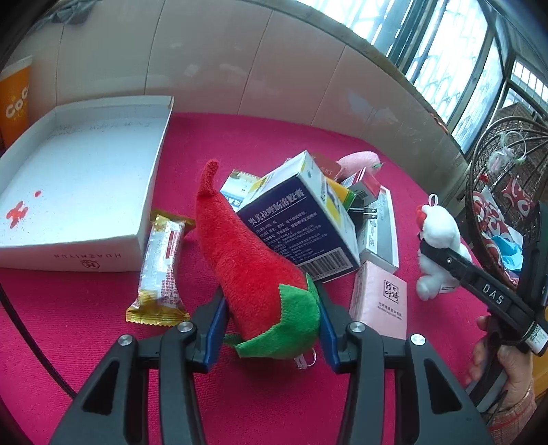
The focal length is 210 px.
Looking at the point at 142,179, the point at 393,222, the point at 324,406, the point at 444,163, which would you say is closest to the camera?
the point at 324,406

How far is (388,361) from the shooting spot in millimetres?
60

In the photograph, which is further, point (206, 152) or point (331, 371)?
point (206, 152)

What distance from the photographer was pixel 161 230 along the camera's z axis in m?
0.133

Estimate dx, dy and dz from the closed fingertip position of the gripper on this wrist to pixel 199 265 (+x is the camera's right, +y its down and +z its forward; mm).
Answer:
(-53, -11, 19)

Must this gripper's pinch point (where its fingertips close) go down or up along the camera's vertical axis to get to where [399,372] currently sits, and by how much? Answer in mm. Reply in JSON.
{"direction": "down", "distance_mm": 20}

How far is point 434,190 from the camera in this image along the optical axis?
4.156ft

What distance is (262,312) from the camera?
9.0cm

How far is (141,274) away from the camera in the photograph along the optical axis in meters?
0.109

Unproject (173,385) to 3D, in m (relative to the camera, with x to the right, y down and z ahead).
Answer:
(-0.029, 0.046, 0.046)

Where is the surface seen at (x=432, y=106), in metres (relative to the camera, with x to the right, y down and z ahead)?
(0.766, -0.597, 0.646)

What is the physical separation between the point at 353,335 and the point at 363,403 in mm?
32

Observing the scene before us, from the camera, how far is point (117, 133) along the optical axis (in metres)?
0.222

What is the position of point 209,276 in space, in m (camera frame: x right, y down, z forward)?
(-0.044, 0.032, 0.147)

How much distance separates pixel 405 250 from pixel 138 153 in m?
0.366

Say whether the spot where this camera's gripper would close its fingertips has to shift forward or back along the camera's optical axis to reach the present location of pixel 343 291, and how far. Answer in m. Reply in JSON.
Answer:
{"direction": "forward", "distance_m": 0.044}

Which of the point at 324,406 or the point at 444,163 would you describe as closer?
the point at 324,406

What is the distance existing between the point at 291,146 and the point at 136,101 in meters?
0.287

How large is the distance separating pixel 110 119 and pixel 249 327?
0.382 meters

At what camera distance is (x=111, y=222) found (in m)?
0.140

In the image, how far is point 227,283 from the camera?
0.101 metres

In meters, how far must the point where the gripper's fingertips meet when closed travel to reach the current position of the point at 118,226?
0.132

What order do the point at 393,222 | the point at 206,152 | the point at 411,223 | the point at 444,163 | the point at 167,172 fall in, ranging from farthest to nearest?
1. the point at 444,163
2. the point at 411,223
3. the point at 206,152
4. the point at 393,222
5. the point at 167,172

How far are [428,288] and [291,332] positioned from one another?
0.163 meters

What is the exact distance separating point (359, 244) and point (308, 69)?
1.318 feet

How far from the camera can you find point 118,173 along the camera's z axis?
0.176m

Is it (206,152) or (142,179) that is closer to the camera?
(142,179)
